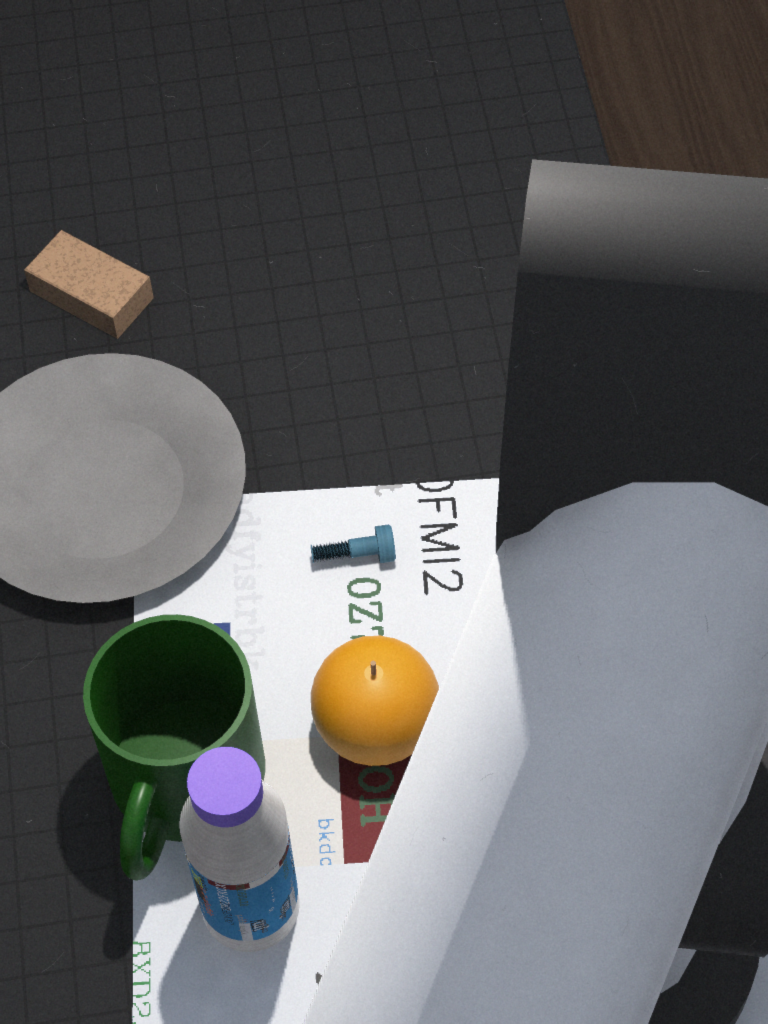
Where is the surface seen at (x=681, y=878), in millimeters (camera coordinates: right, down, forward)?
(70, 87, 489)

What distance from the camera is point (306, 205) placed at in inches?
46.34

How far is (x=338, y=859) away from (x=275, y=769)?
56 mm

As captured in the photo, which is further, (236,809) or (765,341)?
(236,809)

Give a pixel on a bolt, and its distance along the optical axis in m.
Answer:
(360,547), 1.043 m

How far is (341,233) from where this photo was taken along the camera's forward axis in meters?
1.166

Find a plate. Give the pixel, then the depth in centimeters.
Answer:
[112, 476], 107.9 centimeters

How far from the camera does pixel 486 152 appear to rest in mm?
1195

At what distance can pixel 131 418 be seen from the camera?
3.598ft

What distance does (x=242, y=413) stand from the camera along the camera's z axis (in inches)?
43.46

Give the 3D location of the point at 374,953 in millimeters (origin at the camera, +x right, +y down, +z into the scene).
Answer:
(-2, 104, 486)

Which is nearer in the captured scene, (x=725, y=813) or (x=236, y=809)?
(x=725, y=813)

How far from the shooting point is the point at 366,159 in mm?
1194

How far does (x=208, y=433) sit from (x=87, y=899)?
0.255m

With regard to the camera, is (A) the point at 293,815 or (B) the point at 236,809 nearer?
(B) the point at 236,809

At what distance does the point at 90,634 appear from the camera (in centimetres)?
103.6

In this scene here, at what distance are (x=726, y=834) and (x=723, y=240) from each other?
33.0cm

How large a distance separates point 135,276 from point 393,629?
0.825 feet

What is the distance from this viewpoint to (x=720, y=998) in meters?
0.897
